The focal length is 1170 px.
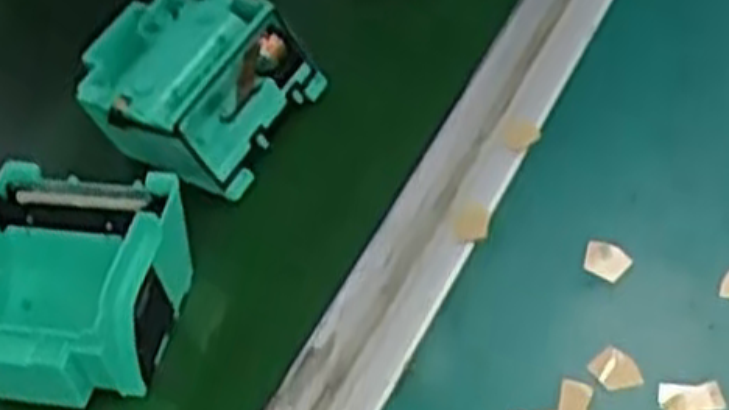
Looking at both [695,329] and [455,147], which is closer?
[695,329]

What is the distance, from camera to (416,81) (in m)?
0.508

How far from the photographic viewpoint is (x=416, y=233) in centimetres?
44.1

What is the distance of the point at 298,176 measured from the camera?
1.597 ft

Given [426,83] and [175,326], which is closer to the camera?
[175,326]

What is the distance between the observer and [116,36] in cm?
50.1

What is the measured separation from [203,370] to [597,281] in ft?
0.484

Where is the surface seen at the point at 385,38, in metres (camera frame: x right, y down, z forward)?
(0.009, -0.073, 0.517)

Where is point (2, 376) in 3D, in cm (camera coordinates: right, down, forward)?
(-12.6, 6.0, 41.9)

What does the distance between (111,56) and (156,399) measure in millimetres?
149

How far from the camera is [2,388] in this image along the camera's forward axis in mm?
424

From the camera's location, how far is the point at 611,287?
1.385 feet

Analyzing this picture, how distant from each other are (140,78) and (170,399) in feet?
0.436

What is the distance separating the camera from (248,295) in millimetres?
454

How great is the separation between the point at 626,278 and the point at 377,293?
91mm

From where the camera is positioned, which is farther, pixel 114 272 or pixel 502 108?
pixel 502 108

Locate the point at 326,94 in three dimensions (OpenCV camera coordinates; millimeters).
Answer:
(-16, -47, 505)

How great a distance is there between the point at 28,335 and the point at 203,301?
0.065 metres

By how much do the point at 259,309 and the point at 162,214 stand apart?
0.170ft

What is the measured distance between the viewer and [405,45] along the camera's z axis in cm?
51.7

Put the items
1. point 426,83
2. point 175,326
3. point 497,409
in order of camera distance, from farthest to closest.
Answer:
point 426,83, point 175,326, point 497,409

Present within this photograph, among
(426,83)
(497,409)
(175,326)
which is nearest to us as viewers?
(497,409)

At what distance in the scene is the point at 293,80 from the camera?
498 millimetres
